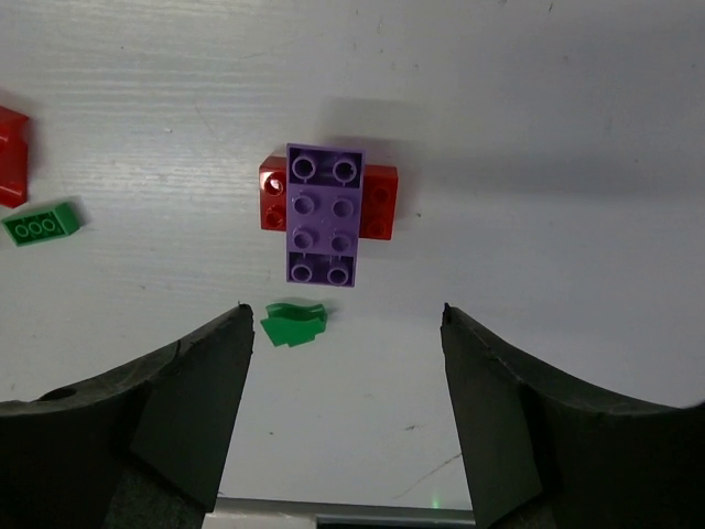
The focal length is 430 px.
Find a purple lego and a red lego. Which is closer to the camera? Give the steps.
Purple lego: at (324, 176), depth ≈ 18.0 cm
Red lego: at (13, 143), depth ≈ 20.4 cm
Depths: 18.0 < 20.4
Closer: purple lego
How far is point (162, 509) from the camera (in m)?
0.084
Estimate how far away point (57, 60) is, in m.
0.194
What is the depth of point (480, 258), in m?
0.235
